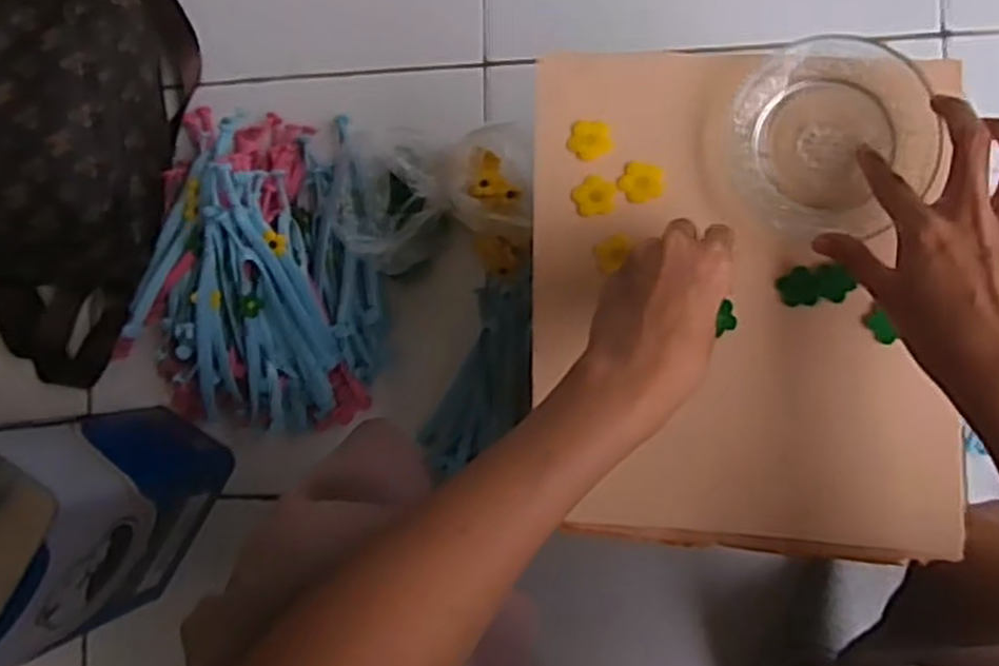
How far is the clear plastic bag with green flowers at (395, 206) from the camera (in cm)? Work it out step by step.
Edge pixels: (388, 140), (388, 276)
Actual size ≈ 11.7 cm
Size in the image = 276 − 140 = 136 px
Focal length ≈ 820 px
Depth = focal length × actual size ÷ size in the image = 820 × 11.7 ÷ 136 = 70.5 cm
